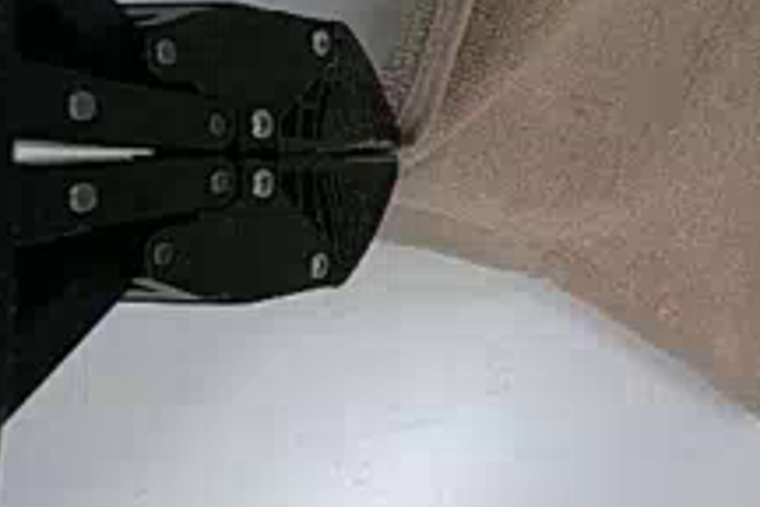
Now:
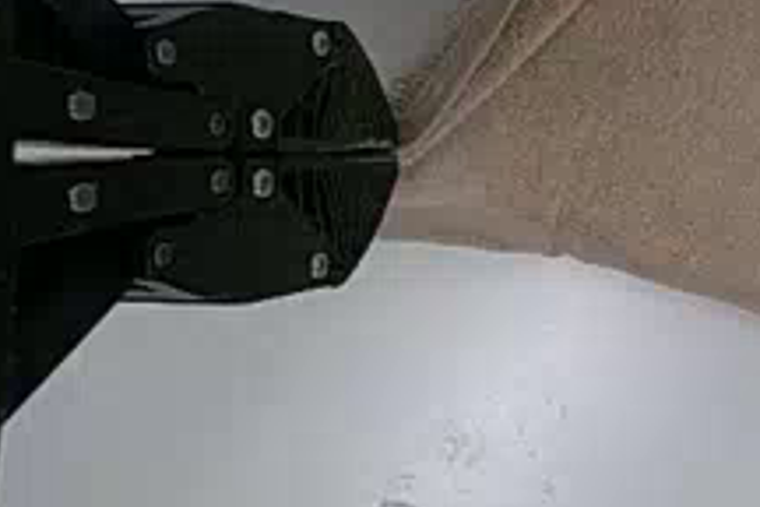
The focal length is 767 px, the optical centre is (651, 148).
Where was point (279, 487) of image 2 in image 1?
out of view
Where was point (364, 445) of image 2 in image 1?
out of view
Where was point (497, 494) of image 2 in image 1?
out of view
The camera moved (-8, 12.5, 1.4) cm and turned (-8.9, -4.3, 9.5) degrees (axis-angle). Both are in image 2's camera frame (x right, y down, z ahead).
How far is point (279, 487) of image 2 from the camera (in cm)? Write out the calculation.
Match in image 1: out of view, so can't triangulate
Depth ≈ 28.8 cm
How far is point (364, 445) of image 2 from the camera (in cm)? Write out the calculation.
Match in image 1: out of view, so can't triangulate
Depth ≈ 30.1 cm
